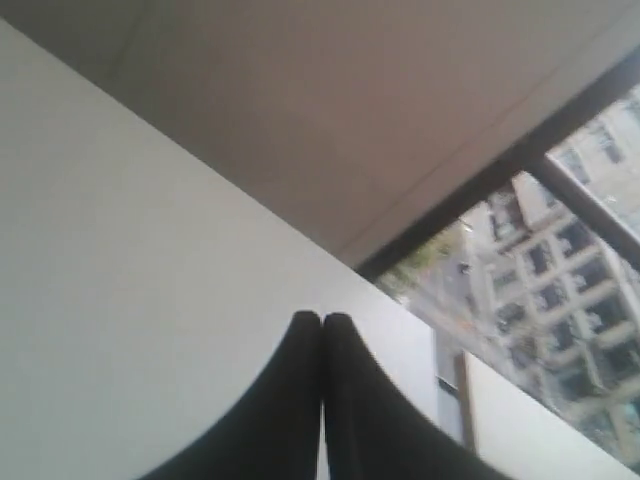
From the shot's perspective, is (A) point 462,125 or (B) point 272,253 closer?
(B) point 272,253

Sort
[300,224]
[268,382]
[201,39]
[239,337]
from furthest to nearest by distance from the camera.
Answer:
1. [300,224]
2. [201,39]
3. [239,337]
4. [268,382]

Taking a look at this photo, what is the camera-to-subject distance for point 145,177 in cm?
49.3

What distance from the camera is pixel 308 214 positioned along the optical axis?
1.013 metres

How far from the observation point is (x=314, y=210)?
3.296 ft

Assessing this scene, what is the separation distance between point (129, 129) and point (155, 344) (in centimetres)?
24.0

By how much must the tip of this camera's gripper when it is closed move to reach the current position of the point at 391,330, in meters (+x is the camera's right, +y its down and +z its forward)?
(0.087, 0.103, 0.483)

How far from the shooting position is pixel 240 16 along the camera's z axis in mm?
744

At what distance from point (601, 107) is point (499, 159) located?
0.583 feet

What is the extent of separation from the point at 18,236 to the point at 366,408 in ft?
1.248

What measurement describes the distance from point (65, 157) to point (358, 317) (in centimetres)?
34.7

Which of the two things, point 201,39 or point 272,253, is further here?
point 201,39

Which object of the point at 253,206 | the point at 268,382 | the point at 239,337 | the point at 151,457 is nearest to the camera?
the point at 268,382

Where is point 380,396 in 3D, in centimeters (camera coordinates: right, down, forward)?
(1.0, 2.9, 8.0)

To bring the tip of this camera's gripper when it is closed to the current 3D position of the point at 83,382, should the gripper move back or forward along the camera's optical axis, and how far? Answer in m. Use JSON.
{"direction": "forward", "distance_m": 0.224}

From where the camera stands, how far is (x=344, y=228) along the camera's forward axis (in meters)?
1.033

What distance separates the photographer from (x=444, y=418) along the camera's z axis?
56.5 cm

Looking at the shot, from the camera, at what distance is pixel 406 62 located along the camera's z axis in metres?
0.788

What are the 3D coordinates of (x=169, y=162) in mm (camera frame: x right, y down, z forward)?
(-159, -60, 527)

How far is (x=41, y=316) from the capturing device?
353 millimetres

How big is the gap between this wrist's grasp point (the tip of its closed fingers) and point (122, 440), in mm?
282

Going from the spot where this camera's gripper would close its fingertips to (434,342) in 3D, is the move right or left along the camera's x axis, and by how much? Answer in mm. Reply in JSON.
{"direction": "right", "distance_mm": 150}

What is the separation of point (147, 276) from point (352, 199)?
60.2cm

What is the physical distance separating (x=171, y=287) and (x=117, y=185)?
0.369 feet

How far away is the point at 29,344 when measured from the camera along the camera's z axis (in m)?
0.337

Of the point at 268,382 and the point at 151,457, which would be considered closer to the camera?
the point at 268,382

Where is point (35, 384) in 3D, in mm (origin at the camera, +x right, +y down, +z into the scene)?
(-185, 109, 325)
